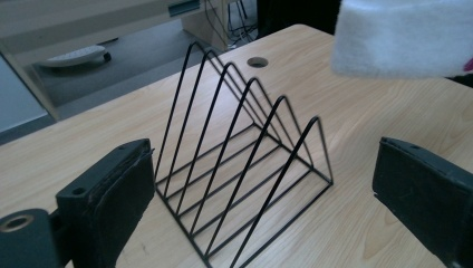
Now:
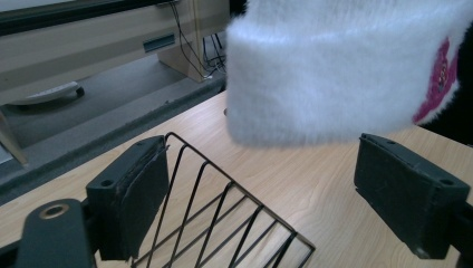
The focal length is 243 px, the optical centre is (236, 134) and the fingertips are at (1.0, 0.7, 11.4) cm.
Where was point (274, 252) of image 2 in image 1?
[291, 185]
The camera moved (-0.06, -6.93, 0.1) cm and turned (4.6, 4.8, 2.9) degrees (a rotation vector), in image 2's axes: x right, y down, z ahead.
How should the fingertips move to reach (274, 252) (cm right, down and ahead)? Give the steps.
Same point in image 1: (291, 185)
Lens distortion: small
Without the rotation = (291, 185) rotated by (-4.6, -4.8, -2.9) degrees = (274, 202)
Parallax in y = 202 - 252 = -50 px
Pixels from centre = 202 - 134 = 68 px
Depth = (focal length * move down - pixels from centre * move ahead) / parallax = (243 * (-6.93) - 68 * 0.1) / (-50) = (-1683.99 - 6.8) / (-50) = -1690.79 / (-50) = 33.8 cm
Right of the camera: about 5.3 cm
Down from the camera: about 16.6 cm
From the fingertips = (right, down, depth) - fingertips = (5.3, 16.6, 33.8) - (1.0, 0.7, 11.4) = (4.3, 15.9, 22.4) cm
Would the fingertips close on that exact spot? no
